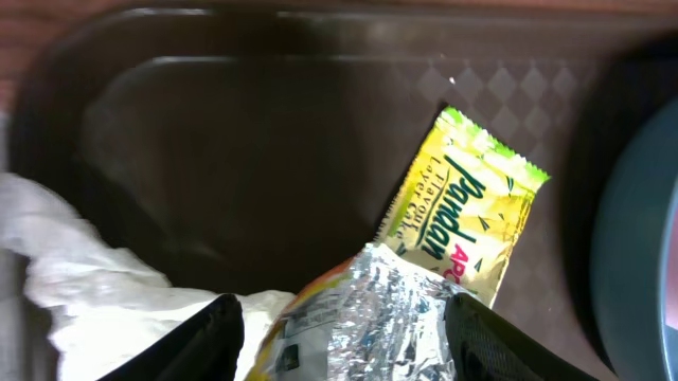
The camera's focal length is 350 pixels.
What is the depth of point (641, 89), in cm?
17.9
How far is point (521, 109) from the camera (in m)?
0.162
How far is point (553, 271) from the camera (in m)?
0.166
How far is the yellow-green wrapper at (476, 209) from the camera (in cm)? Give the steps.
True size ≈ 5.7 cm
Edges: (408, 172), (519, 233)
Apparent size = √((519 − 408)² + (233 − 172)²) = 127 px
Distance from the camera = focal length × true size ÷ apparent size = 350 × 5.7 ÷ 127 = 15.7 cm
